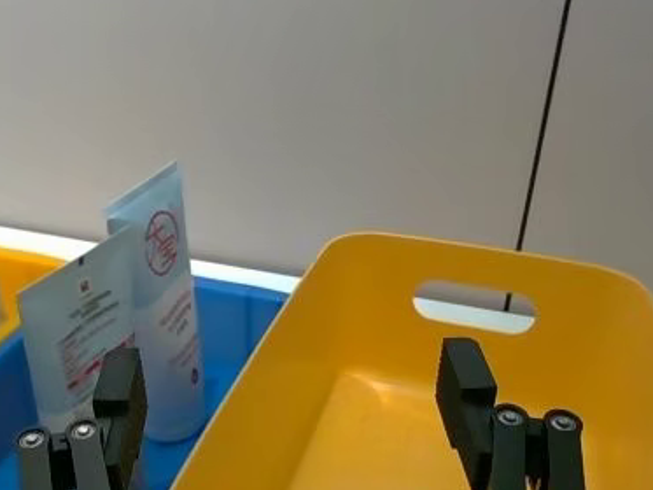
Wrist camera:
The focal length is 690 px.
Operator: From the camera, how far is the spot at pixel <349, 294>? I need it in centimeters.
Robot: 48.6 centimeters
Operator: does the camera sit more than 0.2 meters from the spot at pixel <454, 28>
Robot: yes
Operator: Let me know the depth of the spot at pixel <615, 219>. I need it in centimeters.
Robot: 57.3 centimeters
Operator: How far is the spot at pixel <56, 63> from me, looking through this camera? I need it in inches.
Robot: 24.5 inches
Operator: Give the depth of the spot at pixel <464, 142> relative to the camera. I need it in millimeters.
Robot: 572 millimeters
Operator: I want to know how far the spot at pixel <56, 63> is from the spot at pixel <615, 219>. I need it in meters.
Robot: 0.503 meters
